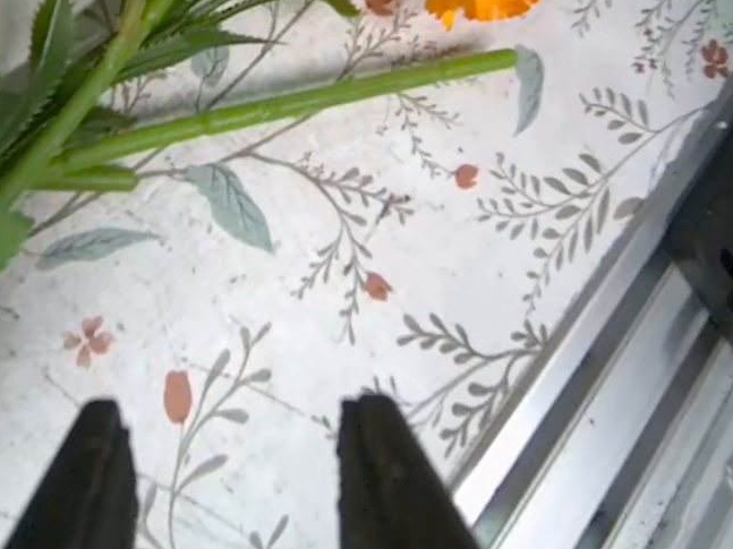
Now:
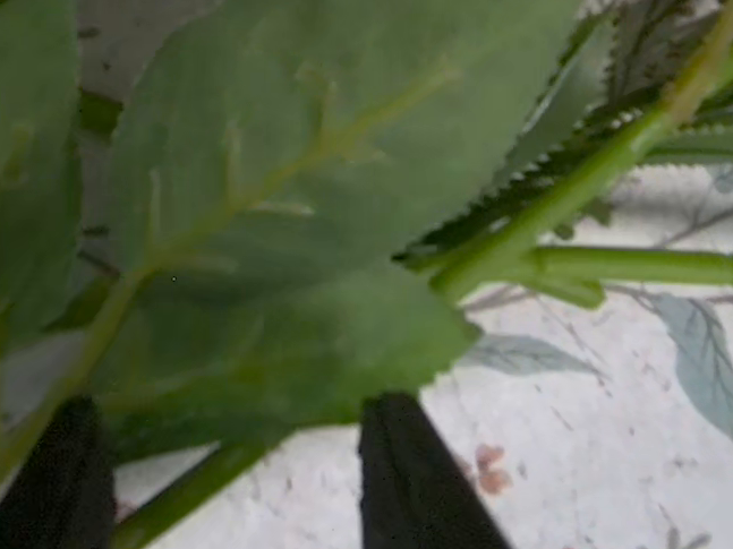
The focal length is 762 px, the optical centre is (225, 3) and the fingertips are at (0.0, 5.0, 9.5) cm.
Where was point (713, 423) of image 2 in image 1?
[249, 244]
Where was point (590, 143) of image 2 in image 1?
[87, 74]
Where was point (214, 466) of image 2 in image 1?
out of view
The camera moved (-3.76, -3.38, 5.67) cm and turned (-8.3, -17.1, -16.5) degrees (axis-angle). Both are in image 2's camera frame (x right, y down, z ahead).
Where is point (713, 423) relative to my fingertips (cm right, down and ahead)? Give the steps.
In image 1: (249, 244)
Lens distortion: small
Corrected for the turn = (249, 244) rotated by (8.3, 17.1, 16.5) degrees = (422, 165)
Shift in x = 422 - 713 = -291 px
Pixels from centre = 422 - 225 = 197 px
Depth = (focal length * move right - pixels from centre * move ahead) / shift = (762 * (-3.76) - 197 * 5.67) / (-291) = (-2865.12 - 1116.99) / (-291) = -3982.11 / (-291) = 13.7 cm
Right of the camera ≈ 8.8 cm
Down from the camera ≈ 7.1 cm
Offset = (right, down, depth) - fingertips = (8.8, 7.1, 13.7) - (0.0, 5.0, 9.5) = (8.8, 2.1, 4.2) cm
Is that point where the fingertips would close? no
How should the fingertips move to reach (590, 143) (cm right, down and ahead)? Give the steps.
In image 1: (87, 74)
Lens distortion: small
Corrected for the turn = (87, 74) rotated by (8.3, 17.1, 16.5) degrees = (315, -45)
Shift in x = 315 - 590 = -275 px
Pixels from centre = 315 - 225 = 90 px
Depth = (focal length * move right - pixels from centre * move ahead) / shift = (762 * (-3.76) - 90 * 5.67) / (-275) = (-2865.12 - 510.3) / (-275) = -3375.42 / (-275) = 12.3 cm
Right of the camera ≈ 5.9 cm
Down from the camera ≈ 2.1 cm
Offset = (right, down, depth) - fingertips = (5.9, 2.1, 12.3) - (0.0, 5.0, 9.5) = (5.9, -2.9, 2.8) cm
Is that point where the fingertips would close? no
